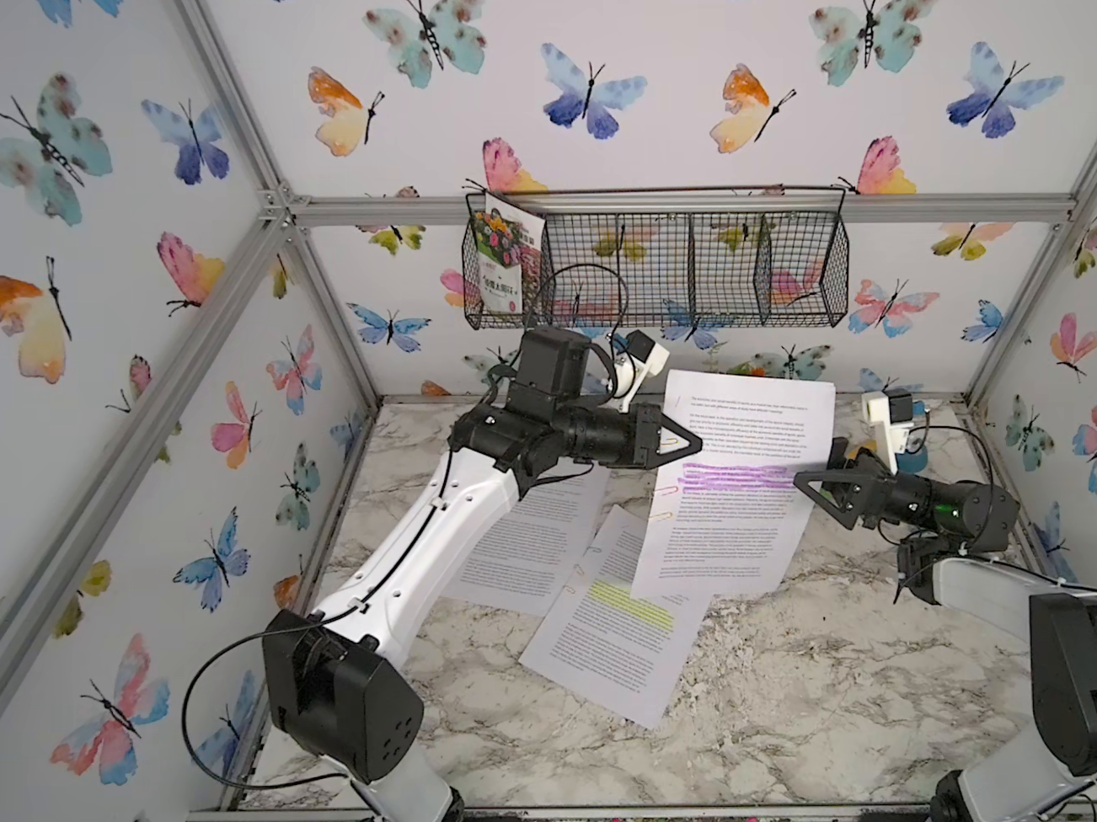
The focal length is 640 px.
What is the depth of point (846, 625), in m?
0.943
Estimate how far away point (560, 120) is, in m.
0.879
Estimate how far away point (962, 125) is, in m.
0.881
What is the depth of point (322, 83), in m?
0.839
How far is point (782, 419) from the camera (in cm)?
73.9
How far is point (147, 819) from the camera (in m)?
0.717
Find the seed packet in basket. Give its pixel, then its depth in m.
(505, 237), 0.896 m
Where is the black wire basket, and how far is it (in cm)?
(719, 255), 98.6 cm
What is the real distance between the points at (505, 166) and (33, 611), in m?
0.746
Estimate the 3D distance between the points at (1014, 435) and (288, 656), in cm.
117.6
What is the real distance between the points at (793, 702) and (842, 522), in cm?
32.6
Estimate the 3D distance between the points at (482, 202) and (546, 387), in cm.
45.9
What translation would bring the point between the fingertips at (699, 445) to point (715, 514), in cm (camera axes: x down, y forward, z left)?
8.1, 3.1, -2.2
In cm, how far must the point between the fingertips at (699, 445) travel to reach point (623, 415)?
10.4
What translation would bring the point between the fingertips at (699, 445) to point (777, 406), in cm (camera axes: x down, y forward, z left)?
-4.6, 2.1, -9.2
